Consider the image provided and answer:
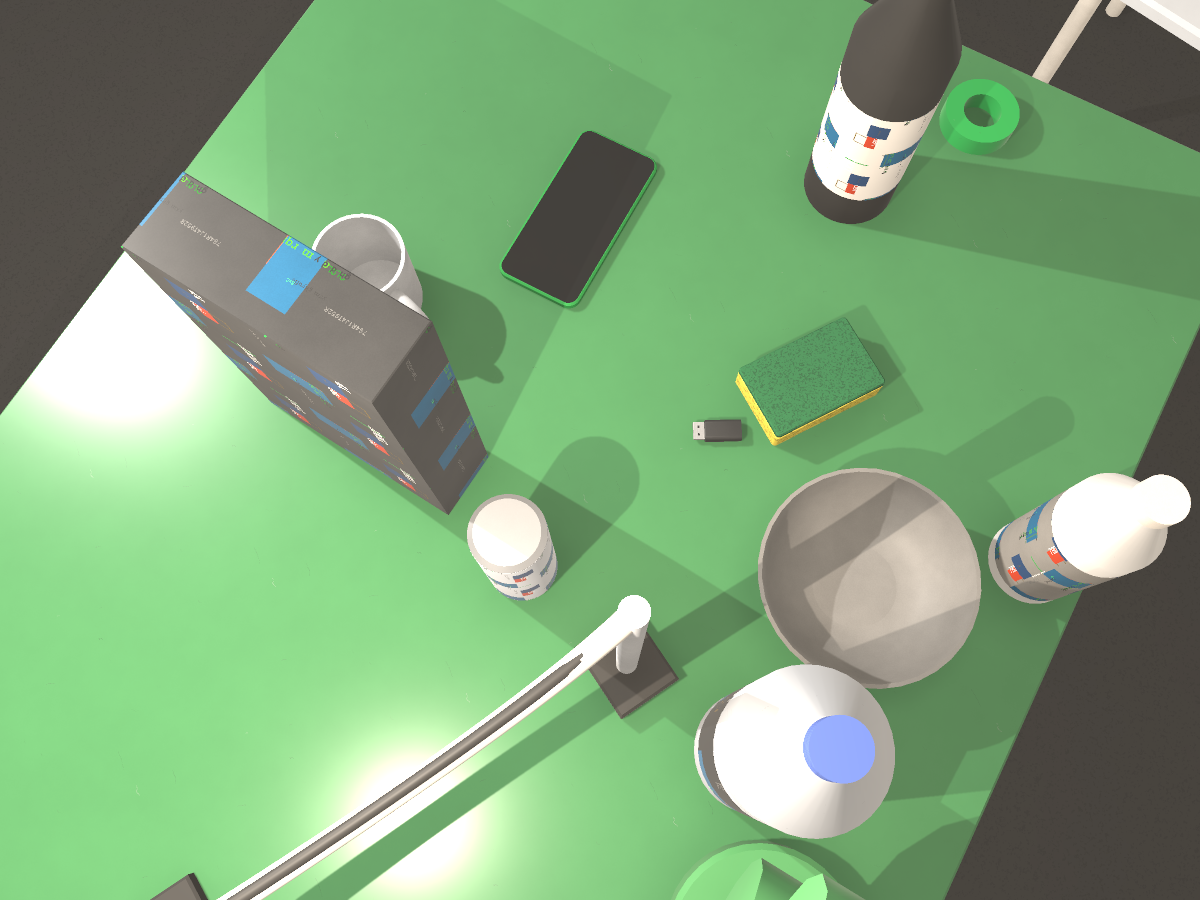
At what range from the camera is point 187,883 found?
2.438 ft

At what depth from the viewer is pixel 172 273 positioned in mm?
587

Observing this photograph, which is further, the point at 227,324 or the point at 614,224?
the point at 614,224

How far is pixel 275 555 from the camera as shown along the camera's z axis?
2.698 ft

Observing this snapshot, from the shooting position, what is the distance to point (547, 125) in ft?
3.035

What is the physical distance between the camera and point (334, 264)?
58.8 cm

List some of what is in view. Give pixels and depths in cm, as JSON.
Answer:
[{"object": "bottle", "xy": [798, 751], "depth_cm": 50.1}, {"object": "can", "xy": [513, 546], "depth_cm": 68.6}]

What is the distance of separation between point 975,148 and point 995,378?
8.08 inches

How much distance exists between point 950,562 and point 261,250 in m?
0.527

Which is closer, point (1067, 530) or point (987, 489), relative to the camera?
point (1067, 530)

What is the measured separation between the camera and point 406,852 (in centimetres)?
76.1

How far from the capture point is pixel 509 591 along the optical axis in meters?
0.764

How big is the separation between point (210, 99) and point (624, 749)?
1.649 meters

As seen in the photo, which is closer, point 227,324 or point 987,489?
point 227,324

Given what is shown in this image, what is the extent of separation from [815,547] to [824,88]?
0.412m

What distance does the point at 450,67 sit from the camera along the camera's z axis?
943mm

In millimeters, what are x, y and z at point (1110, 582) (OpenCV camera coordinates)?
(819, 213, 1698)

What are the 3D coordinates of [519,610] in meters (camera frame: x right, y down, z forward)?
(-0.061, 0.123, 0.808)
